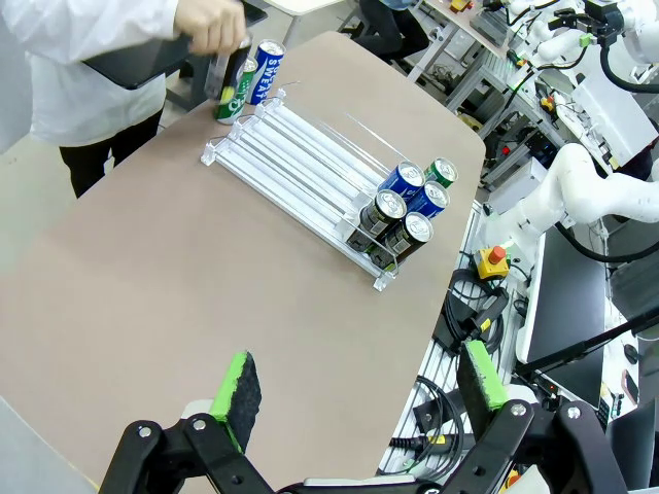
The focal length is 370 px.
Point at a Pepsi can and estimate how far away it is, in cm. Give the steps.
Location: (406, 180)
Opposite edges: (391, 172), (415, 193)
Span in pixels = sqrt((415 - 391)^2 + (193 - 172)^2) = 32 px
Physical span ≈ 5.1 cm
Depth = focal length * physical span / span in pixels = 370 * 5.1 / 32 = 59.0 cm
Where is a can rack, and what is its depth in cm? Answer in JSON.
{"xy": [301, 164], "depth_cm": 67.4}
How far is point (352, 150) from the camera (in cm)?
75.9
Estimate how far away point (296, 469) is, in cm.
43.7
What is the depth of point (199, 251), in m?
0.521
